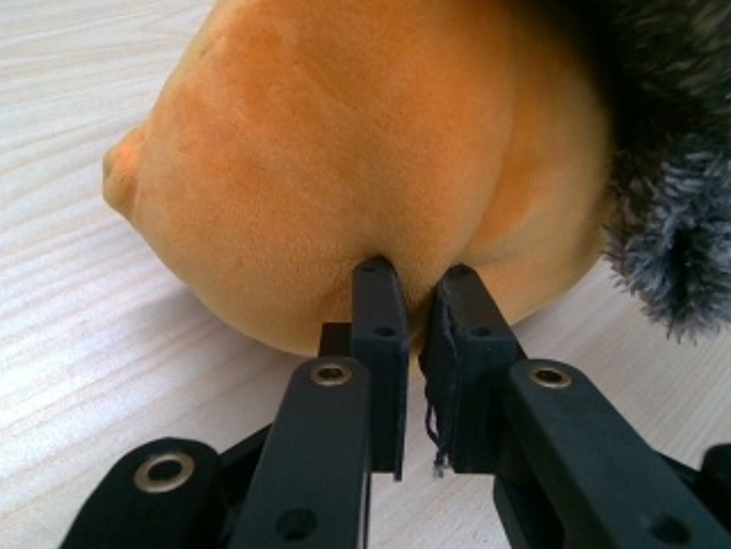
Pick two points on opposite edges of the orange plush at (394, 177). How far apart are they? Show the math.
Real span ≈ 13.5 cm
Edges: (106, 177), (606, 177)
Span in pixels = 606 − 106 = 500 px
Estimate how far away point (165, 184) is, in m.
0.112
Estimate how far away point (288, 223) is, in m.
0.117
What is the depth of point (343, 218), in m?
0.099
